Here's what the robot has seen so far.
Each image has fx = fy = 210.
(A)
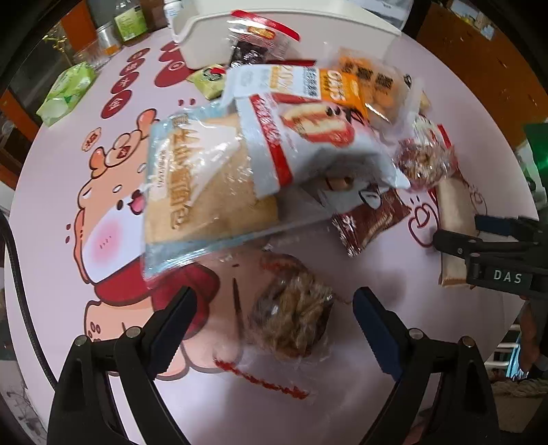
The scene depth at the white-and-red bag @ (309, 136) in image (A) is 98 mm.
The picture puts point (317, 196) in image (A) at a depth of 139 mm.
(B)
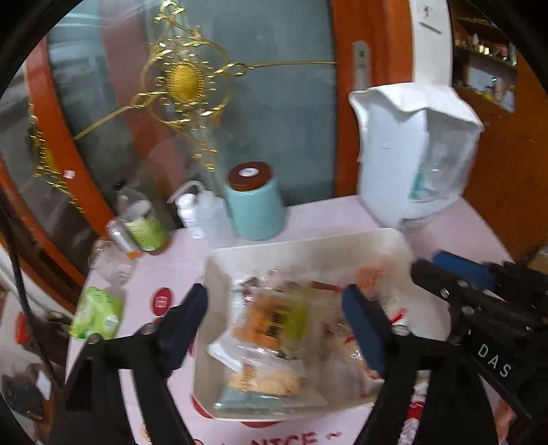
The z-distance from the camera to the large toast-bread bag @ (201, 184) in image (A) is 126 mm.
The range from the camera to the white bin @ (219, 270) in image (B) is 335 mm.
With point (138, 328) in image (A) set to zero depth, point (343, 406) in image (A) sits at 43 mm.
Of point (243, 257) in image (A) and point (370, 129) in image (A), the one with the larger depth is point (243, 257) in image (A).
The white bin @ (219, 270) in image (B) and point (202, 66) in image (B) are 366 mm apart.
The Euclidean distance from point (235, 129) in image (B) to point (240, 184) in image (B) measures 129 mm.
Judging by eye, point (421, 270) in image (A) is 142 mm from the camera.
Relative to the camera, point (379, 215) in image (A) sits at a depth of 138 mm.
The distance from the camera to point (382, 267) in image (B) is 322 mm.
